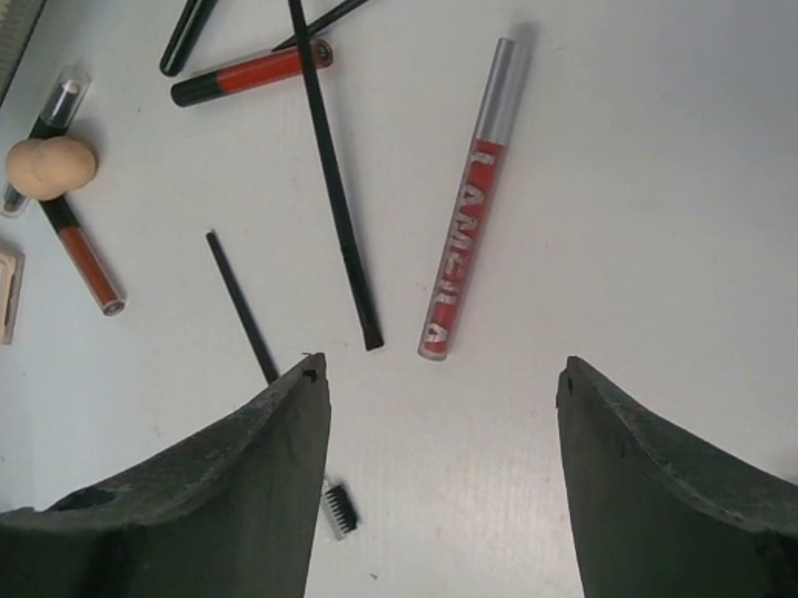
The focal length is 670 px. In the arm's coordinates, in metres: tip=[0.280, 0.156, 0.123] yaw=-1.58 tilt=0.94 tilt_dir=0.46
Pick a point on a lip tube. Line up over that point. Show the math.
Lip tube: pixel (492, 133)
Where the gripper would land: (612, 313)
Gap right in the picture ≈ -0.048 m
Gap up in the picture ≈ 0.070 m
Picture right, in the arm's axes = (cos(yaw), sin(yaw)) = (cos(-1.58), sin(-1.58)) = (-0.009, -1.000)
Picture up, in the arm's axes = (-sin(yaw), cos(yaw)) = (1.000, -0.009)
Move = gap right × picture right + gap up × picture up = -0.048 × (-0.009, -1.000) + 0.070 × (1.000, -0.009) = (0.070, 0.047) m
Goal = tip + move = (0.280, 0.156) + (0.070, 0.047) = (0.350, 0.203) m
Distance to move = √(0.070² + 0.047²) = 0.084 m
Already lined up (within 0.02 m)? 0.084 ≥ 0.02, so no
